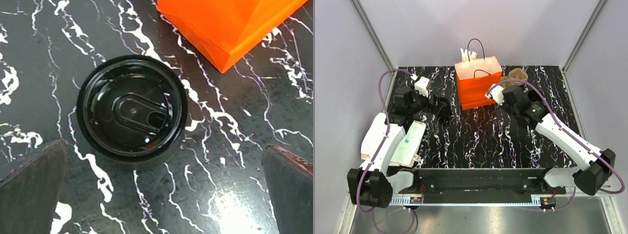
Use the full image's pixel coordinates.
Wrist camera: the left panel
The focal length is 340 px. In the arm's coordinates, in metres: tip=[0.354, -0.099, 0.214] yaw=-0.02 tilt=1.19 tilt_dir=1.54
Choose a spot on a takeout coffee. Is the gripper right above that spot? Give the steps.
Takeout coffee: pixel (132, 119)
Where the gripper would land: (159, 193)
Gap right in the image ≈ -0.025 m
Gap up in the image ≈ 0.055 m
Image right, in the arm's axes = (cos(yaw), sin(yaw)) = (cos(-0.02), sin(-0.02)) = (1.000, -0.020)
Image up, in the arm's axes = (-sin(yaw), cos(yaw)) = (0.020, 1.000)
Move = gap right × image right + gap up × image up = -0.025 × (1.000, -0.020) + 0.055 × (0.020, 1.000) = (-0.024, 0.056) m
New position = tip + move = (0.354, -0.099) + (-0.024, 0.056) = (0.330, -0.043) m
Distance to move = √((-0.024)² + 0.056²) = 0.061 m
Lined up (within 0.02 m)? 0.061 ≥ 0.02, so no
